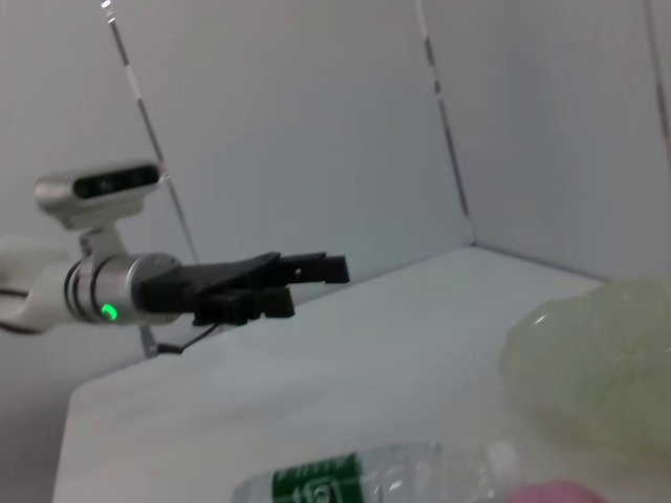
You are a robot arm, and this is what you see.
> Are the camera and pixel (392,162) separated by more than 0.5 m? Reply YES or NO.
YES
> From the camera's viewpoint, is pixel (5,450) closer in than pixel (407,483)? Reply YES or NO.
NO
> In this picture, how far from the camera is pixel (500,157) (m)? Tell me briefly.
Roughly 0.804 m.
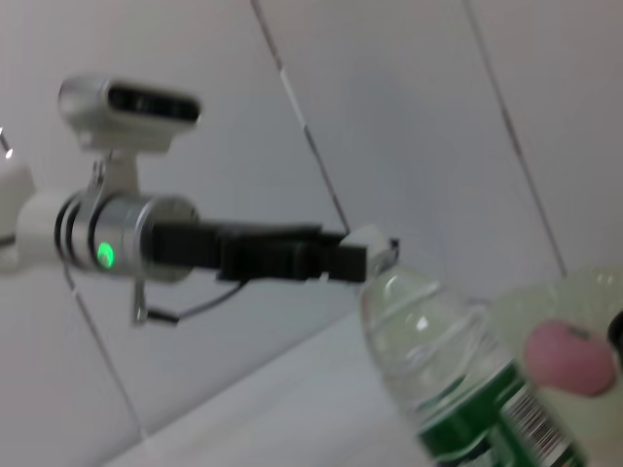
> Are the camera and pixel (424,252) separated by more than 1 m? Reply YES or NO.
NO
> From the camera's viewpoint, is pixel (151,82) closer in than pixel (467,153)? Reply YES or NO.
NO
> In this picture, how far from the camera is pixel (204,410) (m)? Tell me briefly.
Roughly 0.766 m.
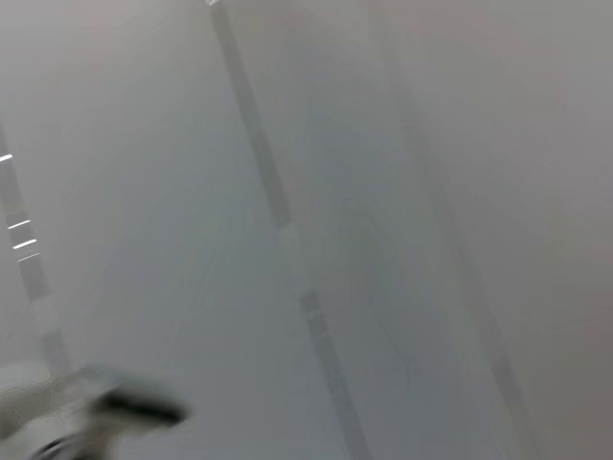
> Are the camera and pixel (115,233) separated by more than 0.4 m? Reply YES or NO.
YES
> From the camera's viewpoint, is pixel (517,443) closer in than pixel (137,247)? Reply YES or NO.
YES
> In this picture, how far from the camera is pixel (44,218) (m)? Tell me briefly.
Roughly 0.562 m.
